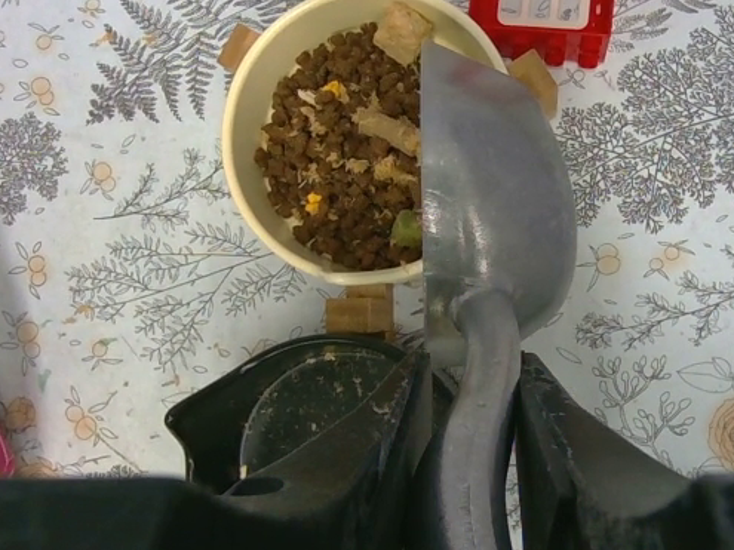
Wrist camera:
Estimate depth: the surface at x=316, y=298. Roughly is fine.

33 cm

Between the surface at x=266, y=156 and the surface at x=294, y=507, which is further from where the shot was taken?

the surface at x=266, y=156

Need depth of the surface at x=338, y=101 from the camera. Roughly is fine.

28 cm

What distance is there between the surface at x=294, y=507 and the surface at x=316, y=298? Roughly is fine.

27 cm

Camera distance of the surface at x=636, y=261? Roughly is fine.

29 cm

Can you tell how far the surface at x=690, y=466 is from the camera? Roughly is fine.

28 cm

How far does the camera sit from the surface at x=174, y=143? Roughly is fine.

36 cm

